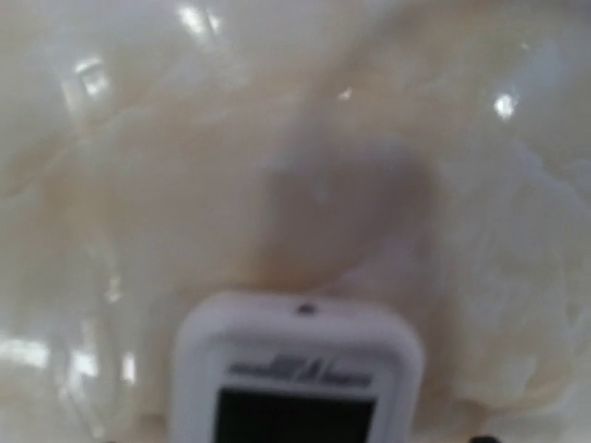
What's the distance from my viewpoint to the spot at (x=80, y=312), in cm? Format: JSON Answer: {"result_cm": 10.4}
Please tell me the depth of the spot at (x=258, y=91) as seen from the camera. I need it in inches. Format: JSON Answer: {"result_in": 3.9}
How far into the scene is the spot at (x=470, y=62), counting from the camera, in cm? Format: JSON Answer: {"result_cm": 10.0}
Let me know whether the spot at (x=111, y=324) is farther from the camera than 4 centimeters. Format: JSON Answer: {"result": true}
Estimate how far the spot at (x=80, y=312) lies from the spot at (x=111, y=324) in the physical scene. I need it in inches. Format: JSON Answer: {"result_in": 0.3}
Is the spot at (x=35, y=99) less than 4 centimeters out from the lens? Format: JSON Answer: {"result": false}
